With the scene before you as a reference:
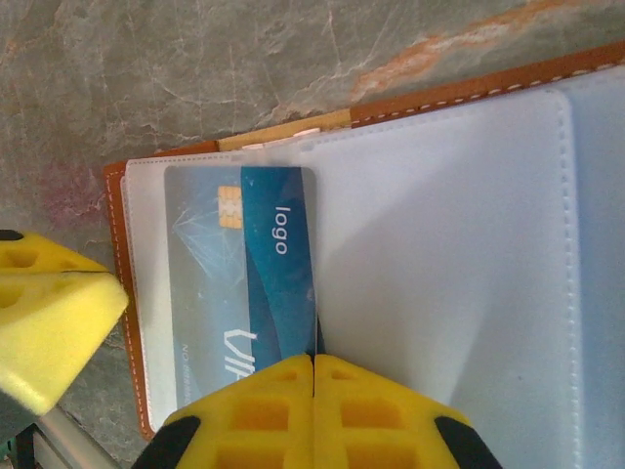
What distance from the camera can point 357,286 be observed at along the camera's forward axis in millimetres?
86

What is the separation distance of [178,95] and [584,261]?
0.374 feet

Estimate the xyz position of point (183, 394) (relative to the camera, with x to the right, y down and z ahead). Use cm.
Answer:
(-4.5, 5.5, 12.9)

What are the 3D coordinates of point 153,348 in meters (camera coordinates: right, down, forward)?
(-0.059, 0.042, 0.138)

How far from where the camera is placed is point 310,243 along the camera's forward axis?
9.0 centimetres

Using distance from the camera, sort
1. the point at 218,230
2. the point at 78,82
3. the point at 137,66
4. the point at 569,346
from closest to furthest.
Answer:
the point at 569,346 → the point at 218,230 → the point at 137,66 → the point at 78,82

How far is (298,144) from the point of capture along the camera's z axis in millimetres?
90

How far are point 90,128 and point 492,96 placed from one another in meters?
0.148

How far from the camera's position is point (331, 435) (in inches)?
2.31

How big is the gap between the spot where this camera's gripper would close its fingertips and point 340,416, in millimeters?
29

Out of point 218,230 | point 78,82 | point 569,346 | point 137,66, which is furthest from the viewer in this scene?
point 78,82

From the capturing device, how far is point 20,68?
7.03 inches

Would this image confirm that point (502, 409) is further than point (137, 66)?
No

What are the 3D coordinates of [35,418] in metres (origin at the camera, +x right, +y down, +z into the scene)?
(-0.080, 0.053, 0.108)

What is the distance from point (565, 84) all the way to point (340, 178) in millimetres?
44

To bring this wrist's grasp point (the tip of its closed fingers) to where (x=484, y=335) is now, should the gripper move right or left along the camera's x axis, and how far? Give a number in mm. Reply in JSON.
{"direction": "right", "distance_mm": 31}

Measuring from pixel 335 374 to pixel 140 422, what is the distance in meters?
0.120

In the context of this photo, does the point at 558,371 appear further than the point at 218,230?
No

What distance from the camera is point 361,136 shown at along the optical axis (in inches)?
3.19

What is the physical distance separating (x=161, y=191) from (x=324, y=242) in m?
0.062

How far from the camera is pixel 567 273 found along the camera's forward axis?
0.063 meters

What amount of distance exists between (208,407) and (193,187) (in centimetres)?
6.4

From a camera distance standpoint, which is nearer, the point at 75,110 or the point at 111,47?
the point at 111,47

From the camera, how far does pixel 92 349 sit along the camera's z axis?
0.380ft

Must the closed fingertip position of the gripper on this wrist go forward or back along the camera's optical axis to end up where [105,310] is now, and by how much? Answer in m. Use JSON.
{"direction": "forward", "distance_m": 0.024}

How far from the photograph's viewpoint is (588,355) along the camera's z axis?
2.47 inches

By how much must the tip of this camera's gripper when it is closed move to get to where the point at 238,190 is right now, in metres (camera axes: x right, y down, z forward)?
(-0.020, -0.046, 0.005)
